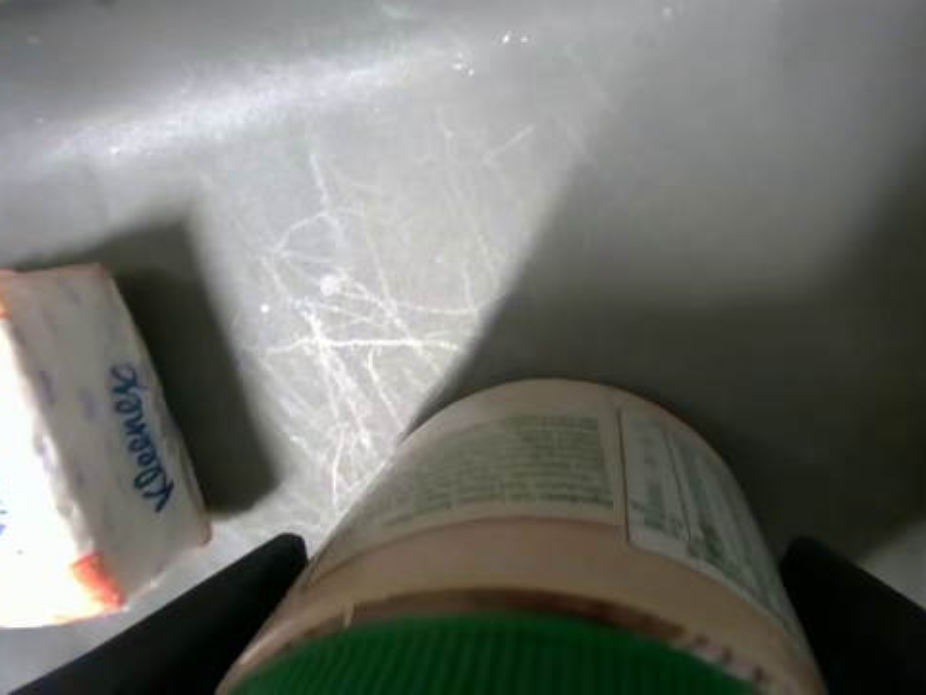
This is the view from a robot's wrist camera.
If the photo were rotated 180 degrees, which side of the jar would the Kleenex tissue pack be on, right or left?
right

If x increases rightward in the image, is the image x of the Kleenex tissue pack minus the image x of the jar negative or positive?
negative

